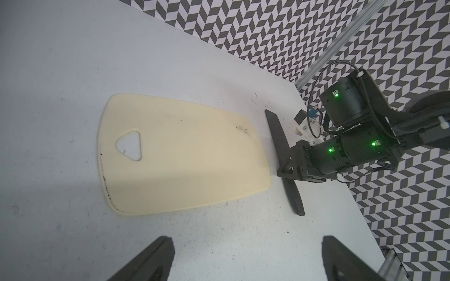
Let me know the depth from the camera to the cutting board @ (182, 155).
0.273m
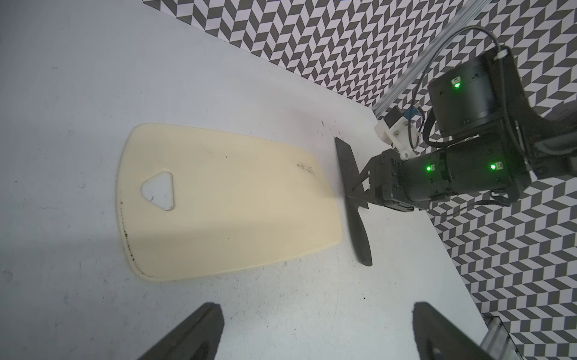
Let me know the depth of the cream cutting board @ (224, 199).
0.272m
